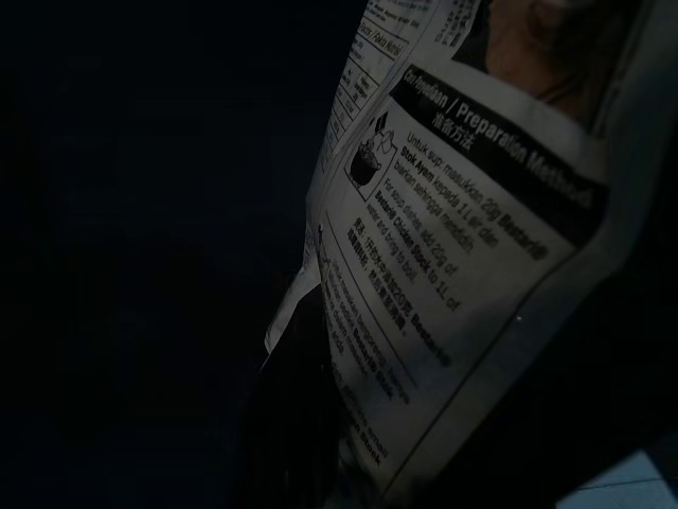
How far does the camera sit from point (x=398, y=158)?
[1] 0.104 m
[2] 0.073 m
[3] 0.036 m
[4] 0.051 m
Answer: [2] 0.073 m
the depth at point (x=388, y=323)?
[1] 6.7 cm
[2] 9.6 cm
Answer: [1] 6.7 cm
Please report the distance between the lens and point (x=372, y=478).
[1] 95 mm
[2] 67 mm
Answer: [2] 67 mm
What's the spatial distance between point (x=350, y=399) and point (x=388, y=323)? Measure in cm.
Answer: 1.4 cm
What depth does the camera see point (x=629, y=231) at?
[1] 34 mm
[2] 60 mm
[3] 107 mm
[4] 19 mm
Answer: [2] 60 mm
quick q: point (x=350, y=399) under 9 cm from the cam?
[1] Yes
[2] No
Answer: [1] Yes
